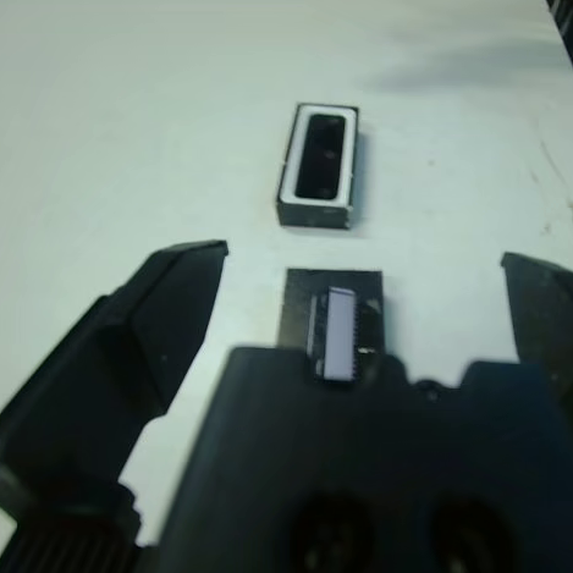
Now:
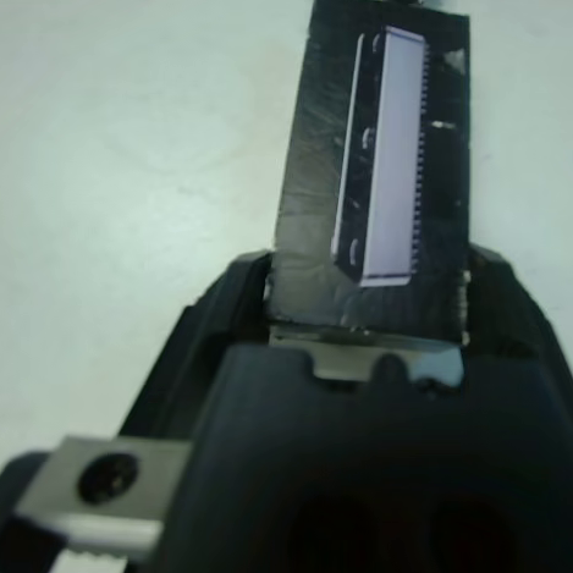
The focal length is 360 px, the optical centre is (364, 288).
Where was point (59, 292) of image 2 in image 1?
[160, 499]
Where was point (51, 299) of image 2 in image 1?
[156, 506]
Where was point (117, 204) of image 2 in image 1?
[185, 426]
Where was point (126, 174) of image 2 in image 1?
[187, 403]
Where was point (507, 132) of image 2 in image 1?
[429, 290]
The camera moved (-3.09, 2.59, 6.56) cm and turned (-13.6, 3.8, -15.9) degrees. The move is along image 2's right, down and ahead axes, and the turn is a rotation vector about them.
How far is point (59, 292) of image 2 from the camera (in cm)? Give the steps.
In image 1: (160, 499)
Lens distortion: small
With the camera's turn undone = (160, 499) rotated by (13.6, -3.8, 15.9) degrees = (109, 342)
Disparity in x = 109 - 59 = 50 px
Pixels from centre = 109 - 364 = -255 px
Depth = (focal length * move right - pixels from centre * move ahead) / disparity = (360 * (-3.09) - (-255) * 6.56) / 50 = (-1112.4 - (-1672.8)) / 50 = 560.4 / 50 = 11.2 cm
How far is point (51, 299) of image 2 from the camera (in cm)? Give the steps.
In image 1: (156, 506)
Lens distortion: small
With the camera's turn undone = (156, 506) rotated by (13.6, -3.8, 15.9) degrees = (105, 347)
Disparity in x = 105 - 51 = 54 px
Pixels from centre = 105 - 364 = -259 px
Depth = (focal length * move right - pixels from centre * move ahead) / disparity = (360 * (-3.09) - (-259) * 6.56) / 54 = (-1112.4 - (-1699.04)) / 54 = 586.64 / 54 = 10.9 cm
